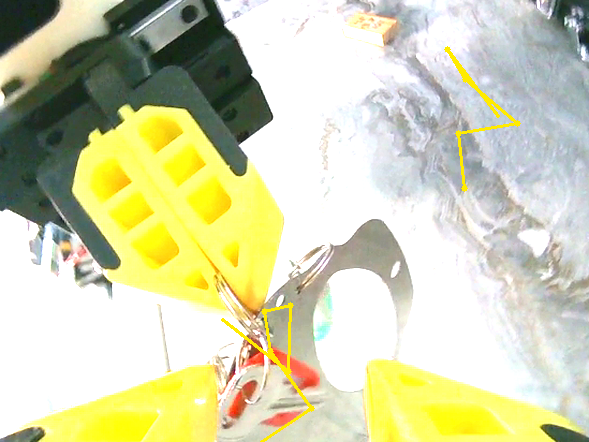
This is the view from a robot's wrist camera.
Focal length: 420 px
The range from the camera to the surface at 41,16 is 11.6 cm.
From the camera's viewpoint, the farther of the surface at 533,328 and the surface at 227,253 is the surface at 533,328.
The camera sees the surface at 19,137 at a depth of 12.5 cm.
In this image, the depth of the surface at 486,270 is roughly 29.9 cm.
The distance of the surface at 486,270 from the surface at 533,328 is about 4.8 cm.
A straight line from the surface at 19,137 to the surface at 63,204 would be 3.1 cm long.
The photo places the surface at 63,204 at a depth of 11.5 cm.
